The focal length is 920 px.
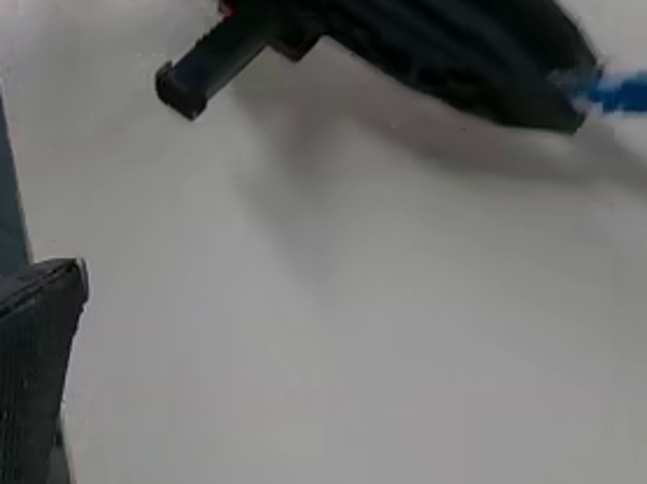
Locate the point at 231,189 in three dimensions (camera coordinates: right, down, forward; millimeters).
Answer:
(-26, -15, 264)

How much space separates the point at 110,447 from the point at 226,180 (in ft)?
0.277

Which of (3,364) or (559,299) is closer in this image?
(3,364)

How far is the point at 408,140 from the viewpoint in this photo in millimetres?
260

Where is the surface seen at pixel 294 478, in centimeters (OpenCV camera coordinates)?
(-0.7, 5.2, 20.7)

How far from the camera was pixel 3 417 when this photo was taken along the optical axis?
7.8 cm

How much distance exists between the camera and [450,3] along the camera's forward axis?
0.222 metres

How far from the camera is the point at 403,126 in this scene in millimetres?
263

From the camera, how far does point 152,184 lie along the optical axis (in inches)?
10.77

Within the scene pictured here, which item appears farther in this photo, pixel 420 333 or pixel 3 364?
pixel 420 333

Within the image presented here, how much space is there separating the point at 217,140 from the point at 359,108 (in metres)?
0.044

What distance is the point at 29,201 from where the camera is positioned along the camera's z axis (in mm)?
282

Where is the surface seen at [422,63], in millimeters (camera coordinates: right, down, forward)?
(25, -45, 229)

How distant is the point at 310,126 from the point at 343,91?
1.6cm

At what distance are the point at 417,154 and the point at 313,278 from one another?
0.047 meters

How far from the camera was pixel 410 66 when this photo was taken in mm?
232

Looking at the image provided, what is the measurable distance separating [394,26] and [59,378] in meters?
0.154

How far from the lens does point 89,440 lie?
0.224 metres

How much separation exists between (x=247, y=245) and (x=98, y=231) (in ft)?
0.157

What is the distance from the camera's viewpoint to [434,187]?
0.810ft
